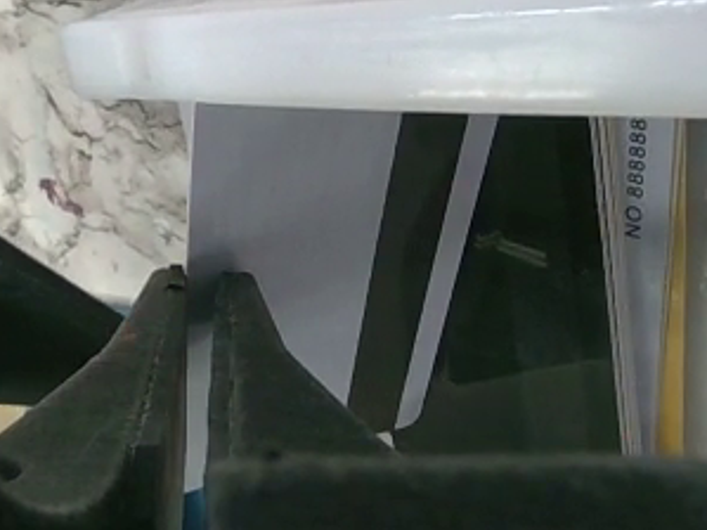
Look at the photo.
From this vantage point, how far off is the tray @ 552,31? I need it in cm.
Around 7 cm
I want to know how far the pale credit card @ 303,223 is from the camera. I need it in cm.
Around 15 cm
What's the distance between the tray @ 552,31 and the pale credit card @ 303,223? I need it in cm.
Around 8 cm
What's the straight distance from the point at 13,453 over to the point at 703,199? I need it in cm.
Around 11 cm
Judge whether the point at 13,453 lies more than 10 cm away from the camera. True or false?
False
